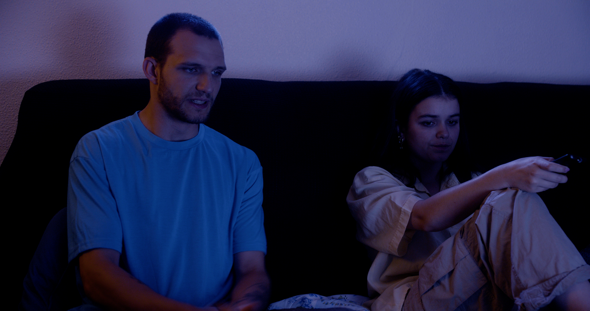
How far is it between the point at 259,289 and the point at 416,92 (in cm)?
80

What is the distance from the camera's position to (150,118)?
94cm

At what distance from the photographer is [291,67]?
1.45 meters

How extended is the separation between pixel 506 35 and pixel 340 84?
95 centimetres

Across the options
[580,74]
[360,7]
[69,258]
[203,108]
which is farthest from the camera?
[580,74]

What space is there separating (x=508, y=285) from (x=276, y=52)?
3.52ft

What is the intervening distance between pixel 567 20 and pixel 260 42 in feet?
4.89

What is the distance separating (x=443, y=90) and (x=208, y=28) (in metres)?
0.77

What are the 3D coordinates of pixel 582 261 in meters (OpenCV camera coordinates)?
(0.59, 0.22, 0.75)

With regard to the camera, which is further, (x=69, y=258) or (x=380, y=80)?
(x=380, y=80)

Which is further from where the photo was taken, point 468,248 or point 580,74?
point 580,74

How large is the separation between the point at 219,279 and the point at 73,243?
0.34 metres

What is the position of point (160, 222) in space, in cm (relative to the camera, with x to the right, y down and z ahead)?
(-32, 16, 86)

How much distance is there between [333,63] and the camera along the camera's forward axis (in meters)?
1.50

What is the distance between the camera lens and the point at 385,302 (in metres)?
0.99

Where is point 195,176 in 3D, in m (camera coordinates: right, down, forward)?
(-0.25, 0.05, 0.93)

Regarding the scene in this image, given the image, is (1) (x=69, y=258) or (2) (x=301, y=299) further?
(2) (x=301, y=299)

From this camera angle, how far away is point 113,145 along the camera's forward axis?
0.88 meters

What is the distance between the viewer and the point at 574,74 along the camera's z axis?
1790mm

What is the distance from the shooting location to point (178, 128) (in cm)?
95

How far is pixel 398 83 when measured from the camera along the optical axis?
1.32m

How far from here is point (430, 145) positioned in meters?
1.20

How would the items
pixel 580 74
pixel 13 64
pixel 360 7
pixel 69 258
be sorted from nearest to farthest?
1. pixel 69 258
2. pixel 13 64
3. pixel 360 7
4. pixel 580 74
